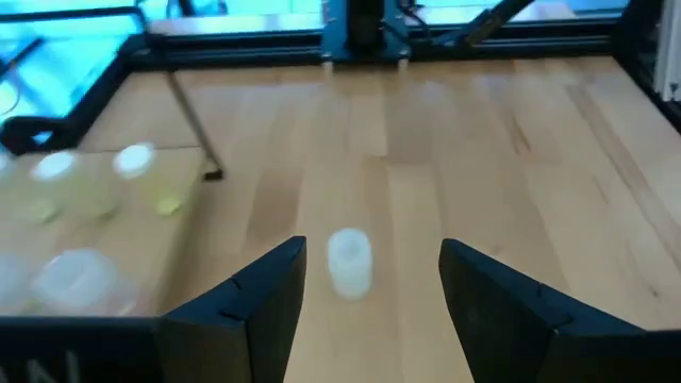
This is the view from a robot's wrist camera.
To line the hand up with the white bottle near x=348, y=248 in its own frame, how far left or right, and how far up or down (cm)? 0.7 left, 7.0 down
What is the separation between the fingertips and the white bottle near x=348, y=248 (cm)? 14.9
